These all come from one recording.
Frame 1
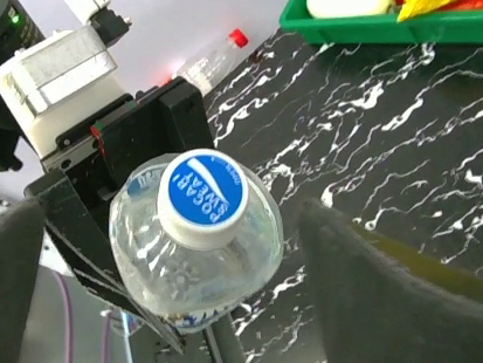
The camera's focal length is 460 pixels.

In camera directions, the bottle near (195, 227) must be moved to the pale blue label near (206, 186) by 4 mm to the right, 13 mm up and 4 mm forward.
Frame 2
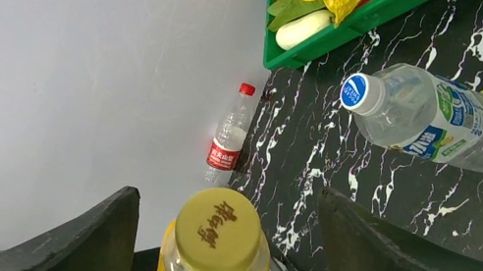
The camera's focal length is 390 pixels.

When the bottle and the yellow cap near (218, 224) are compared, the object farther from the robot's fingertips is the bottle.
